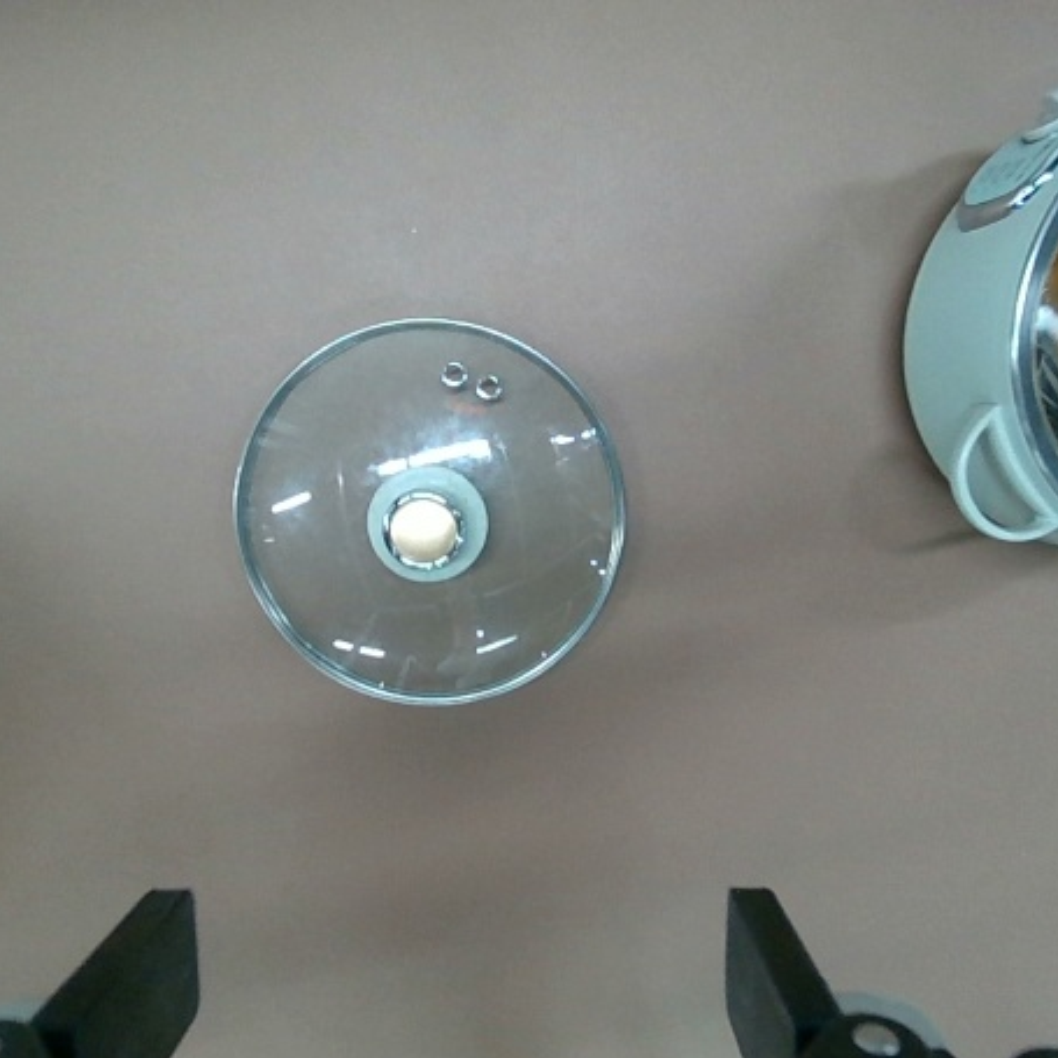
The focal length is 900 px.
<question>Give me the width of the lid, please.
1) 11.2 cm
2) 23.8 cm</question>
<answer>2</answer>
<question>What's the distance between the lid at (433,510) and the pot at (956,349)?
1) 29.0 cm
2) 16.0 cm</question>
<answer>1</answer>
<question>How far away from the viewer does the lid sit?
1) 138.9 cm
2) 50.5 cm
3) 230.4 cm
4) 83.8 cm</question>
<answer>2</answer>
